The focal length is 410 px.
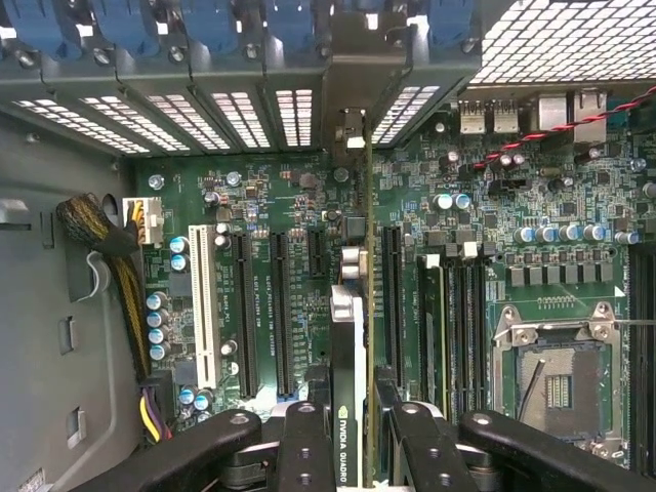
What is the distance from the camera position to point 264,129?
0.17m

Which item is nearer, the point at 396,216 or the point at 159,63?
the point at 159,63

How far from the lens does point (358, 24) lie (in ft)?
0.35

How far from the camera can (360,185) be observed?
224 mm

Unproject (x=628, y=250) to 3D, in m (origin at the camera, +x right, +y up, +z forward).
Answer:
(0.176, 0.000, 0.232)

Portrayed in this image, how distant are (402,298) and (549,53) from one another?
13.3 centimetres

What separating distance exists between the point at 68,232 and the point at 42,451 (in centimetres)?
8.0

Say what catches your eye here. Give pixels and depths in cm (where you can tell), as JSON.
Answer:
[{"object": "green motherboard", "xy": [287, 194], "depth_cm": 22.2}, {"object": "square metal CPU socket", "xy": [554, 375], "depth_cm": 23.1}, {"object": "gpu", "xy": [347, 339]}]

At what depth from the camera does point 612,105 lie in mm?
212

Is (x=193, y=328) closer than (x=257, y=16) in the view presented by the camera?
No

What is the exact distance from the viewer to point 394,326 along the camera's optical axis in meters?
0.23

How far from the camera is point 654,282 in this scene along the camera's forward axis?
0.23 metres

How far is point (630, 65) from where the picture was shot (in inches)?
6.79

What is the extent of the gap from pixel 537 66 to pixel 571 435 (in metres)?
0.20

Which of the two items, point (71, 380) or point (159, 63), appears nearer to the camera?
point (159, 63)

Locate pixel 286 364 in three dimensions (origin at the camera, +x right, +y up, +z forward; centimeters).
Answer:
(-2.2, -6.3, 22.4)

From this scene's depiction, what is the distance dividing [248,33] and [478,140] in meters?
0.15

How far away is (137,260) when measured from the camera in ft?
0.70
